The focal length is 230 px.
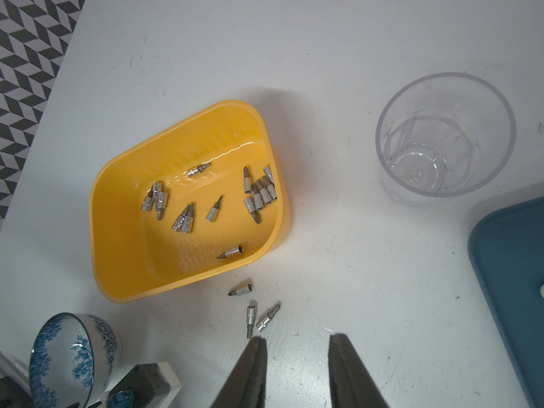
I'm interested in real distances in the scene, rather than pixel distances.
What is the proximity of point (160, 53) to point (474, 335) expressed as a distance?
0.539 metres

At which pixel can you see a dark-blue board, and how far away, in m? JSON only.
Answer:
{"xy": [532, 282], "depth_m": 0.193}

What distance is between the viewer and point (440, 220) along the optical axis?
0.223 meters

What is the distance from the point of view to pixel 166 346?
0.287 meters

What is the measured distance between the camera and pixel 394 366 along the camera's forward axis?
0.213 metres

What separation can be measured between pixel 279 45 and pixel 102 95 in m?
0.335

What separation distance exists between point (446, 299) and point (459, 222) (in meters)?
0.070

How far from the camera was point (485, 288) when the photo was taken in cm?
19.7

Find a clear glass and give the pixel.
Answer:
[385, 166]

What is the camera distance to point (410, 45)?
0.856ft

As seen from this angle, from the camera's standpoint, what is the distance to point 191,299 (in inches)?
11.34

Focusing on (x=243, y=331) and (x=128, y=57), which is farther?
(x=128, y=57)

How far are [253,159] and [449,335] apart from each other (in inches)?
10.45

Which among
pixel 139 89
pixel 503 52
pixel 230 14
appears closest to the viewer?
pixel 503 52

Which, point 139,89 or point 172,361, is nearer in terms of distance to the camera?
point 172,361

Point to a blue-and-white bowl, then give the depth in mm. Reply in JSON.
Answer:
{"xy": [60, 353], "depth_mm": 301}

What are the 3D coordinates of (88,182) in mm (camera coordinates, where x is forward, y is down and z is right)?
(393, -33, -311)

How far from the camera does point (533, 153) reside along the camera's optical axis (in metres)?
0.209

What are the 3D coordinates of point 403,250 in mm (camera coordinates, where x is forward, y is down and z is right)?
(228, 44, 133)

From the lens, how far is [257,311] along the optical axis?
26.0cm
